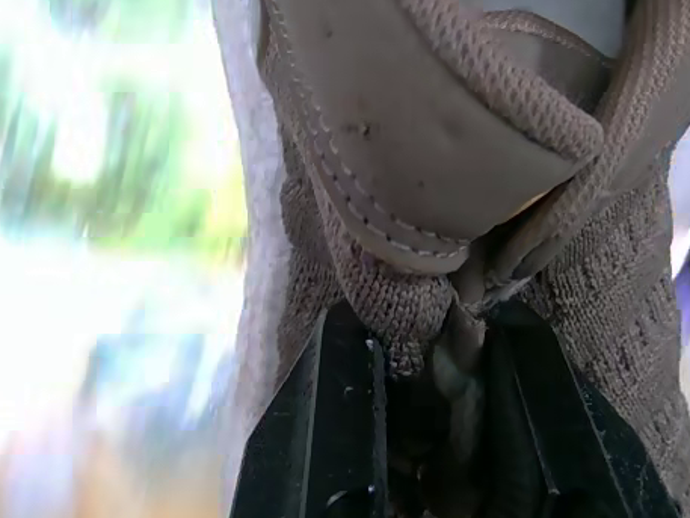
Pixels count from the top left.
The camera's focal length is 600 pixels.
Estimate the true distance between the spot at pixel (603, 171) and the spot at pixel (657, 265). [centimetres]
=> 3.5 centimetres
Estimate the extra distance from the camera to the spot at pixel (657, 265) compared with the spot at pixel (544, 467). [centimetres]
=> 2.7 centimetres
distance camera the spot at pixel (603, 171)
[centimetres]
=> 6.3 centimetres
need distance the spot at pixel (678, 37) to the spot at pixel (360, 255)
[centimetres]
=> 4.3 centimetres
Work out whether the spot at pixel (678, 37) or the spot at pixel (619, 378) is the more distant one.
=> the spot at pixel (619, 378)
